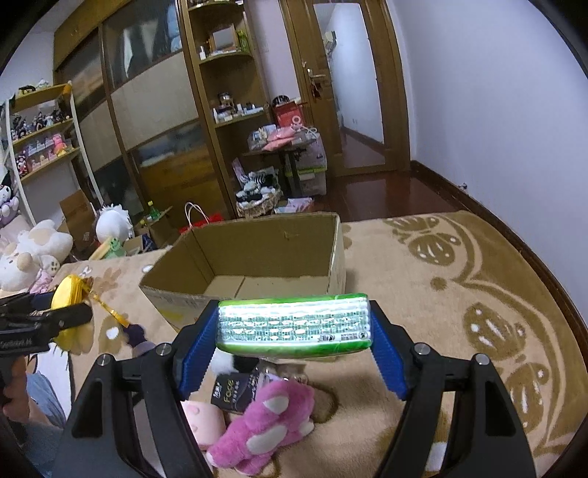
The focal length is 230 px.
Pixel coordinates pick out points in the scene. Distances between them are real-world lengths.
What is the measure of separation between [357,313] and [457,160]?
1668mm

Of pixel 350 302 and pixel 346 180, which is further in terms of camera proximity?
pixel 346 180

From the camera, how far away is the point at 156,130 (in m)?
1.142

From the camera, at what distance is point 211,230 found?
34.7 centimetres

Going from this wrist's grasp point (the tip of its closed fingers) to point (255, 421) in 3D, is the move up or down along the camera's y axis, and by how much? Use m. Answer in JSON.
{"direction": "down", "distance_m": 0.107}

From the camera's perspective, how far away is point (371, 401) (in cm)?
18.2

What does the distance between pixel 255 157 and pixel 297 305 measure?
5.138 ft

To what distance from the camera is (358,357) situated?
0.753 feet

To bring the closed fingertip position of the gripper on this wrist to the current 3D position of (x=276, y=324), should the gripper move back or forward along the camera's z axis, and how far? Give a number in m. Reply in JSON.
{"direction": "back", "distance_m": 0.031}

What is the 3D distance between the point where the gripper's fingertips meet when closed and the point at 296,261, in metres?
0.215

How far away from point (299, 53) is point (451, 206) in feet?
5.440

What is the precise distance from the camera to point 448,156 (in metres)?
1.285

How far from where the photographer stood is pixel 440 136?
4.280ft

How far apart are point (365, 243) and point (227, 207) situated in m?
1.246

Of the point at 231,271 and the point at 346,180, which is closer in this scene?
the point at 231,271

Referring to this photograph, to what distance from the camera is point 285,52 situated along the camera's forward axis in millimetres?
1337

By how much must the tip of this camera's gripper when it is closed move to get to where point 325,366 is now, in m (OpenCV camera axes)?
(0.036, 0.104, 0.103)

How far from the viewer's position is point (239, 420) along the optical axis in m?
0.151

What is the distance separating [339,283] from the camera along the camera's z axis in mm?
261

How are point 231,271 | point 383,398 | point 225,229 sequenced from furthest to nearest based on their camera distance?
point 231,271 > point 225,229 > point 383,398

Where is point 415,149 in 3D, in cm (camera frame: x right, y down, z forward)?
(114.0, -88.4, 176.5)

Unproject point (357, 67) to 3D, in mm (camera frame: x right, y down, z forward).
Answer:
(536, -1489, 1423)

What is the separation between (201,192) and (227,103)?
640mm

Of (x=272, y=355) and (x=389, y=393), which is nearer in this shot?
(x=272, y=355)

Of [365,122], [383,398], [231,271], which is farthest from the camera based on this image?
[365,122]

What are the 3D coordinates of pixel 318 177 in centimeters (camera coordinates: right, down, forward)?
(18.4, -48.3, 157.9)

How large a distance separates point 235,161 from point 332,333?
1.533 m
